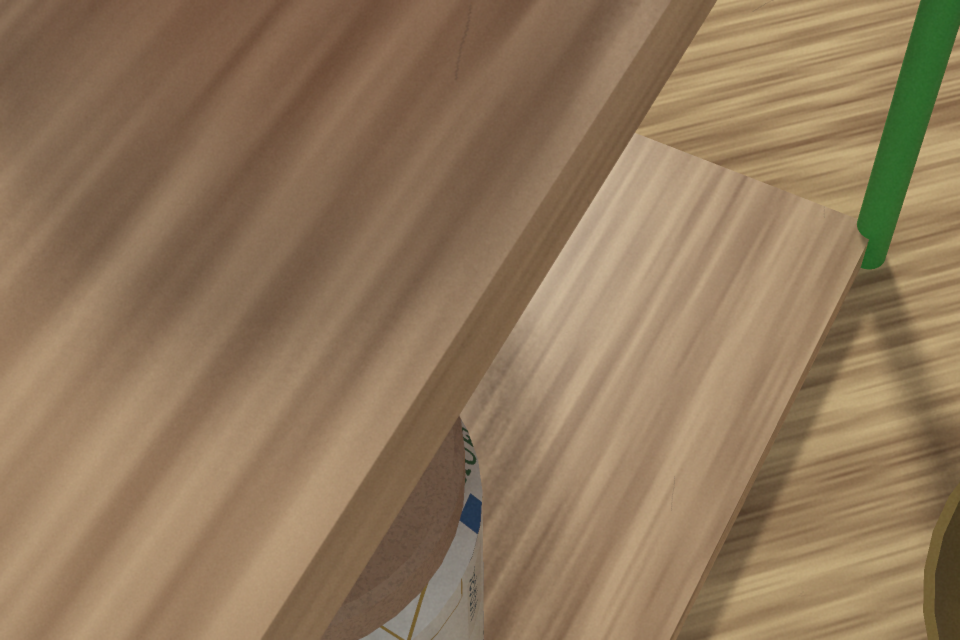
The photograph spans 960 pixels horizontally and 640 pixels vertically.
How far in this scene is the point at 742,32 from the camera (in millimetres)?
625

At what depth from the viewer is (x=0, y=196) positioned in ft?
0.59

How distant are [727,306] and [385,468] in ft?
1.26

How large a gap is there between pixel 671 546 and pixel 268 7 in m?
0.32

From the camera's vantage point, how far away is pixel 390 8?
194 mm

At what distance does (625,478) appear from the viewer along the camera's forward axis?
503mm

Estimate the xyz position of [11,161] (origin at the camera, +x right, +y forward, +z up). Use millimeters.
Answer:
(-50, 182, 17)

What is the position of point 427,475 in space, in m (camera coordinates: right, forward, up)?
(-0.010, 0.338, -0.031)

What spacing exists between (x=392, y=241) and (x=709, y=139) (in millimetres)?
433

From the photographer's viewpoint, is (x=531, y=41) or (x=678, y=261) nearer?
(x=531, y=41)

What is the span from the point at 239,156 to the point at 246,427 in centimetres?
3.4

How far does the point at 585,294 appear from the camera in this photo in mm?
541

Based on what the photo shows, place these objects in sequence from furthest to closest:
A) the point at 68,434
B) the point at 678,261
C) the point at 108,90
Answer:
the point at 678,261
the point at 108,90
the point at 68,434

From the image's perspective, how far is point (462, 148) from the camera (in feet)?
0.60

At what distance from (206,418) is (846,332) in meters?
0.41

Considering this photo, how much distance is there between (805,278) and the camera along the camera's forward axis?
1.783 ft

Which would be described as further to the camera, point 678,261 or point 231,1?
point 678,261

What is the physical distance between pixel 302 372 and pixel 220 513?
0.02 meters

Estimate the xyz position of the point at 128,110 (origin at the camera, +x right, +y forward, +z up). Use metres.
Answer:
(-0.038, 0.186, 0.023)

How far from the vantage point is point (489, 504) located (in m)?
0.50

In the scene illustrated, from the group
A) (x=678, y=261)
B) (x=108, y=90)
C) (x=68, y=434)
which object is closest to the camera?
(x=68, y=434)

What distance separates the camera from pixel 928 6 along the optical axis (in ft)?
1.54
